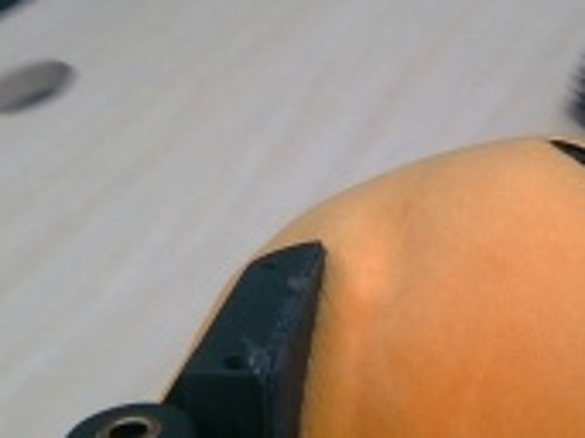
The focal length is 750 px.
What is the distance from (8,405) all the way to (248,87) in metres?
0.183

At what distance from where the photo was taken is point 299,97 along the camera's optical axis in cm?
35.8

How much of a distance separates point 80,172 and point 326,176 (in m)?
0.115

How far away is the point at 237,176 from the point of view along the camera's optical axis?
0.324 metres

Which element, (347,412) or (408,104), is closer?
(347,412)

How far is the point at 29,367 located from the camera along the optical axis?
272 millimetres

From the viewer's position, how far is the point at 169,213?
31.7cm

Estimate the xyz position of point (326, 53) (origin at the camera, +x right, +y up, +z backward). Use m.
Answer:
(0.019, 0.084, -0.382)

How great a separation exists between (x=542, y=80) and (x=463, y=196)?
25.2 centimetres

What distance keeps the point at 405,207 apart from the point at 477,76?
0.253 metres

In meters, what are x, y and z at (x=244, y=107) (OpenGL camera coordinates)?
(-0.021, 0.052, -0.362)

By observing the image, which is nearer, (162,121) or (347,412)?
(347,412)

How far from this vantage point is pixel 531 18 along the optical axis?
0.365 metres

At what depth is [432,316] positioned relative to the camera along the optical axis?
85 mm

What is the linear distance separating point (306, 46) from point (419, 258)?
1.030ft

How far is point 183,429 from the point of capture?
0.226 ft

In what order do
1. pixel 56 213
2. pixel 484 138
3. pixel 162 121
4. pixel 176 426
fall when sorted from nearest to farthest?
pixel 176 426
pixel 484 138
pixel 56 213
pixel 162 121

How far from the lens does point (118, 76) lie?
1.345 ft

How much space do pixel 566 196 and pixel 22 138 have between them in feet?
1.102

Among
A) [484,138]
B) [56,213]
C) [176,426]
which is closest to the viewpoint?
[176,426]

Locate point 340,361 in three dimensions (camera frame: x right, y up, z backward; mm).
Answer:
(6, -17, -89)

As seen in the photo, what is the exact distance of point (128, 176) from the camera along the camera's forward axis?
342mm

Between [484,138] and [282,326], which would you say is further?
[484,138]
